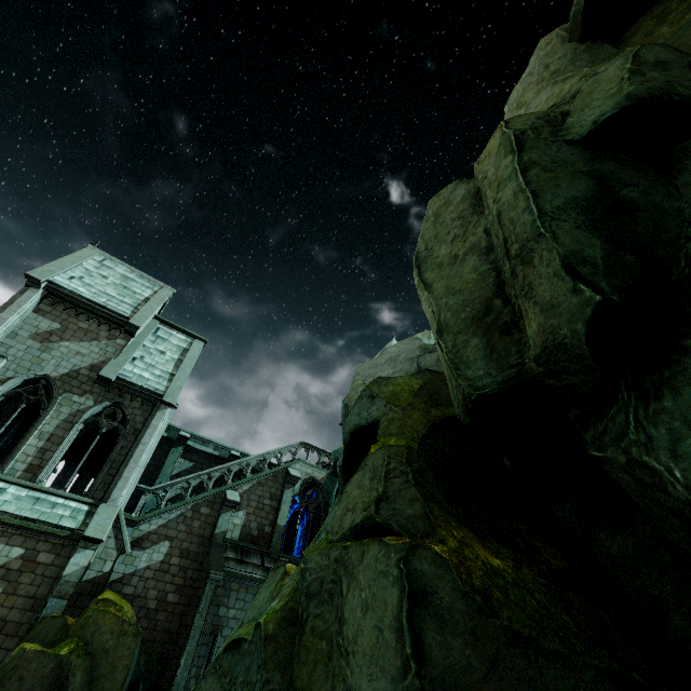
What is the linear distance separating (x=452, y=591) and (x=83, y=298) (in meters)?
21.4

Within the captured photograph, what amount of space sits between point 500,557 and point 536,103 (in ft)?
26.8

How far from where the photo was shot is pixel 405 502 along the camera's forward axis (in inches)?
181

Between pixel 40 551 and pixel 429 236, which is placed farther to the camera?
pixel 40 551

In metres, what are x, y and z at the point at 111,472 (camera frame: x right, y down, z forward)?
(-10.57, 5.74, 15.62)

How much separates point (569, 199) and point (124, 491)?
18.7m

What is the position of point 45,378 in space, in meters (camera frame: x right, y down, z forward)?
(-13.81, 1.52, 15.93)

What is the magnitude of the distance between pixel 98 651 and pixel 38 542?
193 inches

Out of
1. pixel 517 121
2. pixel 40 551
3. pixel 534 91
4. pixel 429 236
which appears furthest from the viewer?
pixel 40 551

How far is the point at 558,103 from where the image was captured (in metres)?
5.84

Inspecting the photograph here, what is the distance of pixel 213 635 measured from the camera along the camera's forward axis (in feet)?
48.1

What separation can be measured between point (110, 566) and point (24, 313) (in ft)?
40.0

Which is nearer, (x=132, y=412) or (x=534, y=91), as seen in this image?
(x=534, y=91)

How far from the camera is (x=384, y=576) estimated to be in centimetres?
364

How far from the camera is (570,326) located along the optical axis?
345 cm

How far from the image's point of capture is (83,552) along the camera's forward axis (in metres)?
13.1

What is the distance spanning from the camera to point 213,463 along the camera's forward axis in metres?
21.4

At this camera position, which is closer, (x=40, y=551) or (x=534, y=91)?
(x=534, y=91)

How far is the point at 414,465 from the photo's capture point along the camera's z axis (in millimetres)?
5094

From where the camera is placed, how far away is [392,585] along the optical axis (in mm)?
3488

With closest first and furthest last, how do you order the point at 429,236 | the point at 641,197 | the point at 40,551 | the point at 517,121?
the point at 641,197
the point at 517,121
the point at 429,236
the point at 40,551

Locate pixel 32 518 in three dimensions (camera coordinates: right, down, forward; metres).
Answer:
(-11.56, 6.41, 12.78)

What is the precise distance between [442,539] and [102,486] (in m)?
16.7
